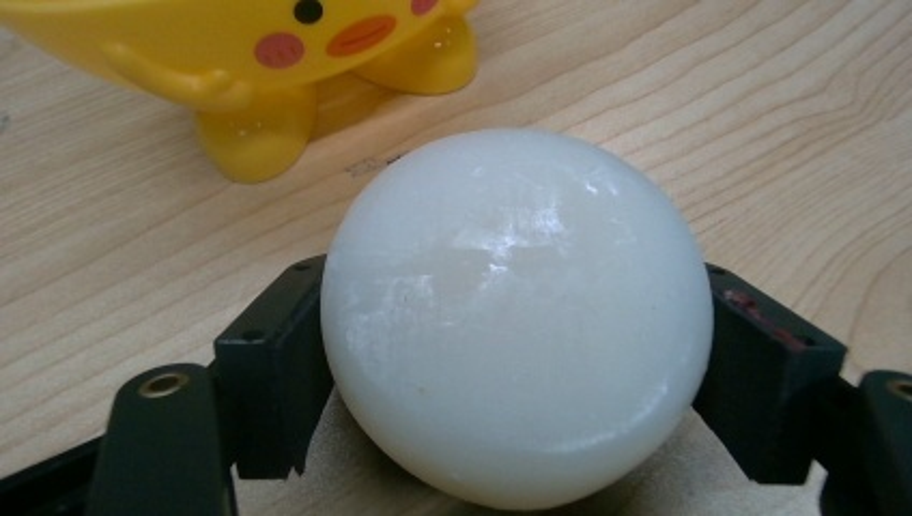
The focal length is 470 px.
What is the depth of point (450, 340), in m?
0.068
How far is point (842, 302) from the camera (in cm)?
11.3
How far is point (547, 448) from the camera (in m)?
0.064
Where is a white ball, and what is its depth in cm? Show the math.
Pixel: (517, 306)
Opposite edges: (323, 319), (710, 319)
Span in the image = 710 - 323 = 387 px
True span ~ 6.1 cm
Depth = focal length * true span / span in the image = 470 * 6.1 / 387 = 7.4 cm
